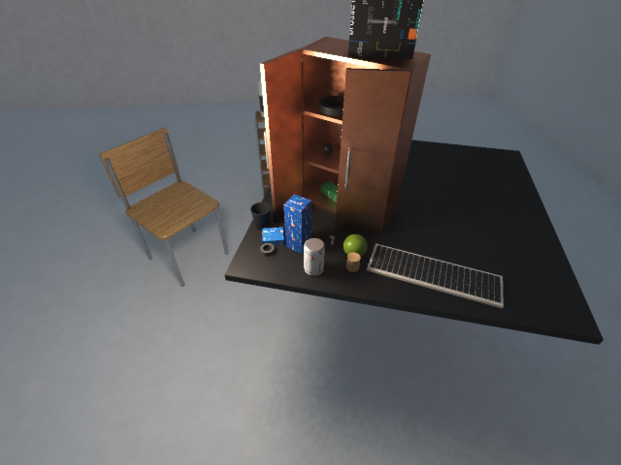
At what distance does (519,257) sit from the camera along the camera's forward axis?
4.134 feet

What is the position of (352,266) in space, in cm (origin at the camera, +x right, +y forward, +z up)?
(14.2, 118.7, -11.6)

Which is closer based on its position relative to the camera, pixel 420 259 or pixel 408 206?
pixel 420 259

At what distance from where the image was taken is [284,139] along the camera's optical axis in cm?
119.9

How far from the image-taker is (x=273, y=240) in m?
1.278

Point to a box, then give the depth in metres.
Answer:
(273, 235), 1.296 metres

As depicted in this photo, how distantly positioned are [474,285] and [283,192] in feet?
2.421

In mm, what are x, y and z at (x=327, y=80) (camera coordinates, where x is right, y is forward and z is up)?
(62, 1278, 551)

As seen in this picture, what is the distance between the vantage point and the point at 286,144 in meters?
1.222

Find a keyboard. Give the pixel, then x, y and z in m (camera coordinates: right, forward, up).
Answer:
[438,275], at (0.425, 1.173, -0.144)

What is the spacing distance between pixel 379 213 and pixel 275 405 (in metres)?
1.155

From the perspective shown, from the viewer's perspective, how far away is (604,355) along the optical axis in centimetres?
199.3

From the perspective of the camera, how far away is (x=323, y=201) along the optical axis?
58.02 inches

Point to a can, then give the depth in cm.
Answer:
[314,257], 112.2 cm

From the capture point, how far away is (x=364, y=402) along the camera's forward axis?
179.5 centimetres

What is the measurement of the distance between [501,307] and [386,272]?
0.362 meters

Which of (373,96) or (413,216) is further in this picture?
(413,216)

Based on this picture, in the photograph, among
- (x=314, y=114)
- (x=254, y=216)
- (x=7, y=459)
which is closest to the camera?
(x=314, y=114)

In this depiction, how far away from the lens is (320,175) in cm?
153.1

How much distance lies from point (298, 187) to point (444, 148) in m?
0.890
